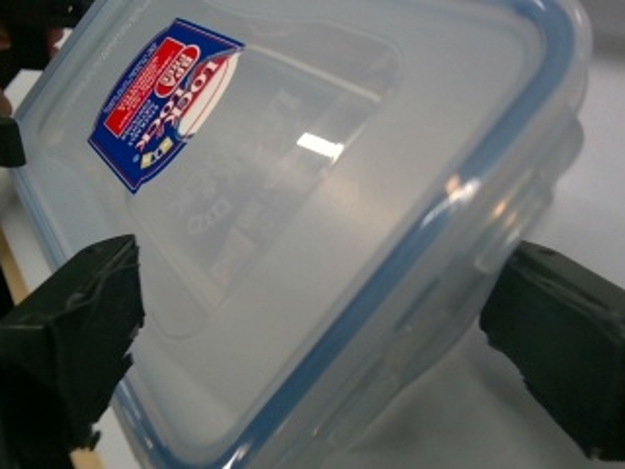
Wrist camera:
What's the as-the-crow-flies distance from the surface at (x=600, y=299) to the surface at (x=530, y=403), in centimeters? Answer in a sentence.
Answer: The direct distance between the surface at (x=600, y=299) and the surface at (x=530, y=403) works out to 6.1 cm.
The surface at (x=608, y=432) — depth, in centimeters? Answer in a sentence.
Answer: The camera sees the surface at (x=608, y=432) at a depth of 6.9 cm.
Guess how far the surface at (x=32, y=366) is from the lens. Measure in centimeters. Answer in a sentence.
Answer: In this image, the depth of the surface at (x=32, y=366) is roughly 5.9 cm.
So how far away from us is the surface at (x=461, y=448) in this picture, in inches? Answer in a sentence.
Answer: The surface at (x=461, y=448) is at a depth of 4.8 in.
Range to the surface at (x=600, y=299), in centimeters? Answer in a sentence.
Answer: In camera coordinates, the surface at (x=600, y=299) has a depth of 7.2 cm.
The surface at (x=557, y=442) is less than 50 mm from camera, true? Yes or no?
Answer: No.
